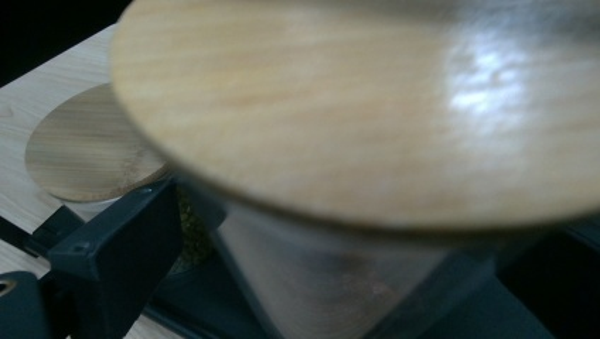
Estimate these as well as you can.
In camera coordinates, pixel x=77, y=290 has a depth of 6 centimetres.
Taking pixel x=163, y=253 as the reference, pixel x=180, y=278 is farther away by 9 centimetres.
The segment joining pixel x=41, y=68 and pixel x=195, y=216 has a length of 34 centimetres.
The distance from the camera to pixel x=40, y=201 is 22 centimetres.
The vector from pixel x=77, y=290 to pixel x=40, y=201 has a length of 22 centimetres.
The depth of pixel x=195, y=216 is 15 centimetres.
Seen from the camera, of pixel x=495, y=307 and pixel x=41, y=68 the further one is pixel x=41, y=68.
